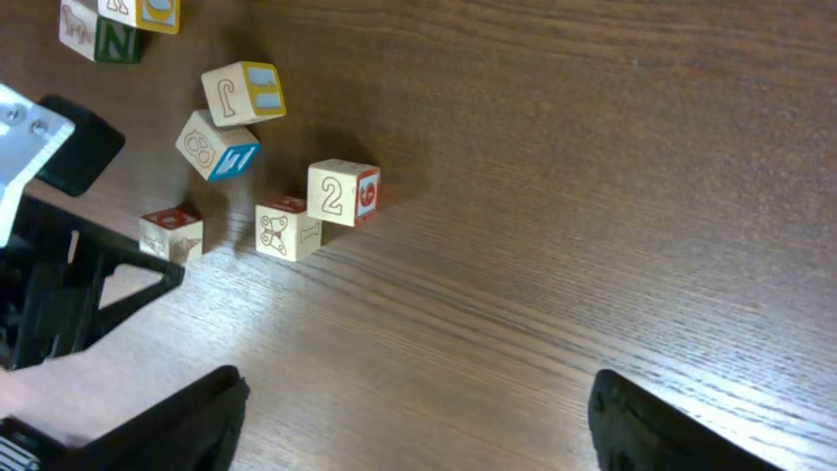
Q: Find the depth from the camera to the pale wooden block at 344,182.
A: 22.7 cm
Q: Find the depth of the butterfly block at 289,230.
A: 24.9 cm
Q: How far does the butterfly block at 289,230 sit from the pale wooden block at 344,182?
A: 4.9 cm
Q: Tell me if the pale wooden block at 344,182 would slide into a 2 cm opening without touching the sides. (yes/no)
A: no
